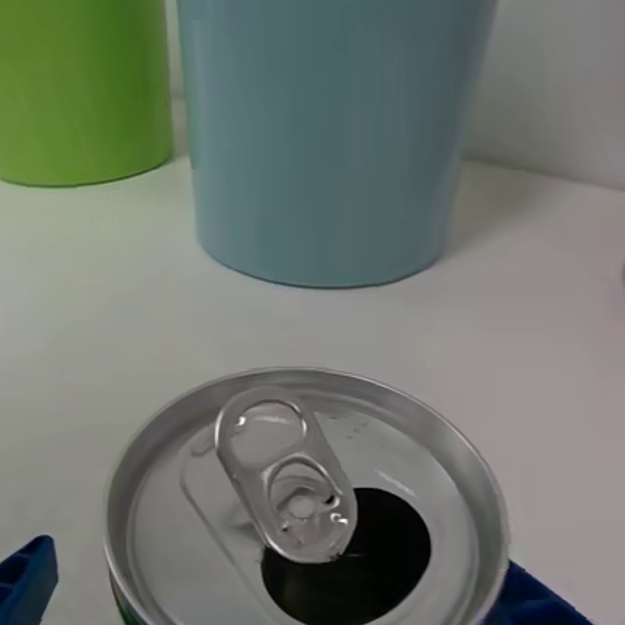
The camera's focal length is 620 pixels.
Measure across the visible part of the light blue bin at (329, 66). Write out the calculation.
True size ≈ 13.8 cm
Edge pixels: (184, 78), (474, 78)
Size in pixels = 474 - 184 = 290 px
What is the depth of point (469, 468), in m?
0.084
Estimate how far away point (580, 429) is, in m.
0.238
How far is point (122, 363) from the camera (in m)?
0.273
